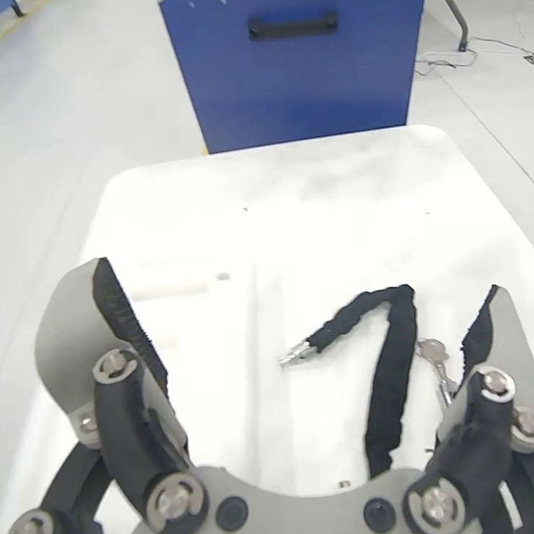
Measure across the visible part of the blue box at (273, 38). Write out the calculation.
Physical size: about 40.2 cm
Opposite edges: (175, 53), (421, 16)
Size in pixels = sqrt((421 - 175)^2 + (53 - 16)^2) = 249 px
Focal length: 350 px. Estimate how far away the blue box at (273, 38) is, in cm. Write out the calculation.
Depth = focal length * physical size / size in pixels = 350 * 40.2 / 249 = 56.5 cm
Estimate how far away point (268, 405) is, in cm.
33.2
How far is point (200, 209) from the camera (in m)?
0.524
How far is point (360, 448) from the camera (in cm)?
30.1
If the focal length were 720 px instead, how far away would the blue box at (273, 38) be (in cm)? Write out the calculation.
Depth = focal length * physical size / size in pixels = 720 * 40.2 / 249 = 116.2 cm
